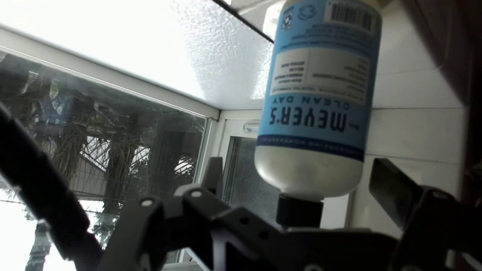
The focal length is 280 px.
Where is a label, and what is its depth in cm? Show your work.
Pixel: (317, 108)
Opposite edges: (270, 67), (374, 83)
Size in the image = √((374 − 270)² + (83 − 67)²) = 105 px
Real size ≈ 5.8 cm
Distance = focal length × real size / size in the image = 280 × 5.8 / 105 = 15.5 cm
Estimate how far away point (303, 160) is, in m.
0.146
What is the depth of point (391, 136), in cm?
36.3
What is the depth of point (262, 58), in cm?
28.7
